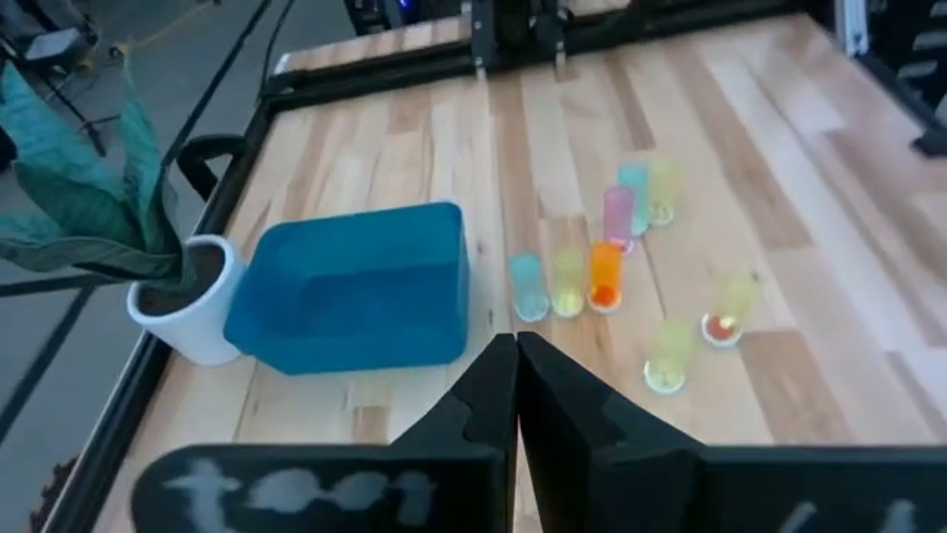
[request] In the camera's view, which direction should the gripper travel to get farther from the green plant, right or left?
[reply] right
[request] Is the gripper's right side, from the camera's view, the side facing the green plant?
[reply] no
